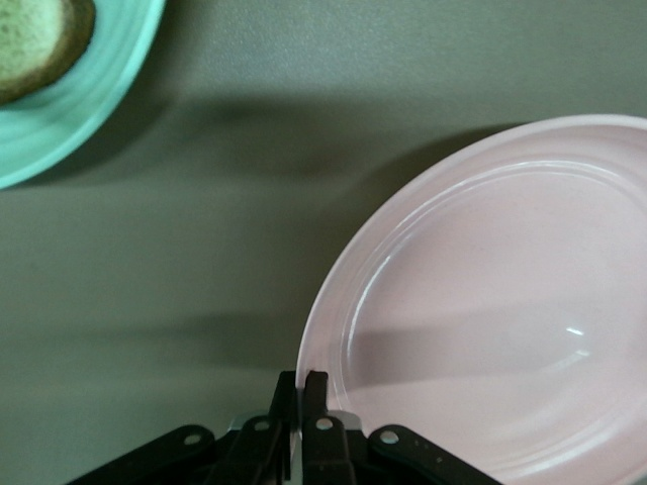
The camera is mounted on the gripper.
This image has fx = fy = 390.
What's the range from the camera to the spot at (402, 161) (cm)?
Around 15.4 cm.

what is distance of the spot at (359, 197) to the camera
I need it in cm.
Around 15.9 cm.

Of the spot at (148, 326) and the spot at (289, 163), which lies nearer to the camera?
The spot at (289, 163).

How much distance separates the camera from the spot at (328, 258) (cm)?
Around 16.9 cm.

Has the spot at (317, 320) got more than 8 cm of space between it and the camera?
Yep.

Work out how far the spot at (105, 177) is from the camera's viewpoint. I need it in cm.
Around 15.5 cm.

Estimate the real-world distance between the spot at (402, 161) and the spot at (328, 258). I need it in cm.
Around 5.1 cm.

